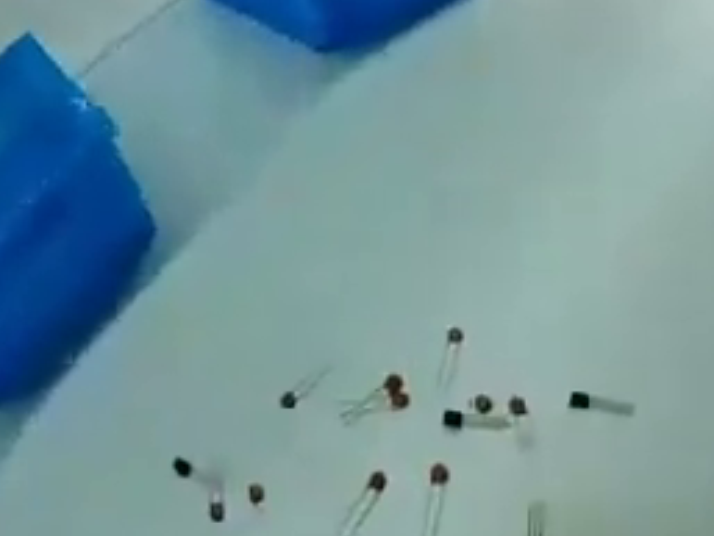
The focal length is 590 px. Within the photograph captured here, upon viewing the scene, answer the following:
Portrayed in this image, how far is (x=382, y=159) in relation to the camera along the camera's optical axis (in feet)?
0.759

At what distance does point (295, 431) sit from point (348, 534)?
0.036 meters

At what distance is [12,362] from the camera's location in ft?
0.672

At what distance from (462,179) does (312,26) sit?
0.393 feet

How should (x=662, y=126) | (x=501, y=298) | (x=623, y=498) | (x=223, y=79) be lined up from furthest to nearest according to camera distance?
(x=223, y=79), (x=662, y=126), (x=501, y=298), (x=623, y=498)

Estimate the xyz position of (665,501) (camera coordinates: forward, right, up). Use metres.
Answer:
(0.135, 0.082, -0.065)

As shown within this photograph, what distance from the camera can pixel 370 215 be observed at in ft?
0.709

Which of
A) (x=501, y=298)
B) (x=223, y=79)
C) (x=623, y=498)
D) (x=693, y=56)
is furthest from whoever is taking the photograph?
(x=223, y=79)

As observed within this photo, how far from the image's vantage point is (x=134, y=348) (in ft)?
0.679

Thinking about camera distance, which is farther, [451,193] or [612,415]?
[451,193]

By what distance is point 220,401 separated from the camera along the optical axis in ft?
0.612

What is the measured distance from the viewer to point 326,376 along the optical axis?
18.3 cm

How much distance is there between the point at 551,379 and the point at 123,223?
0.168 meters

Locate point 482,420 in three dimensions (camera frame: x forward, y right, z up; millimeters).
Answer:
(162, 35, -44)

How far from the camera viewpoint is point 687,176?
0.639ft

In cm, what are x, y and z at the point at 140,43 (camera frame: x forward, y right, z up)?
(34.6, -14.9, 14.3)

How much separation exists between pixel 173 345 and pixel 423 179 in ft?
0.365

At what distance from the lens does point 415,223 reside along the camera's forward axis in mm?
209

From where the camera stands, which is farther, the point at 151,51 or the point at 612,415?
the point at 151,51

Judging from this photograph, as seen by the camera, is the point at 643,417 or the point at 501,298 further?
the point at 501,298

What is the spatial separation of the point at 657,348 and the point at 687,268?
0.034 metres

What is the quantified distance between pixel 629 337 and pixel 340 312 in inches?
3.70

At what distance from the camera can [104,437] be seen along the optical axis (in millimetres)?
189
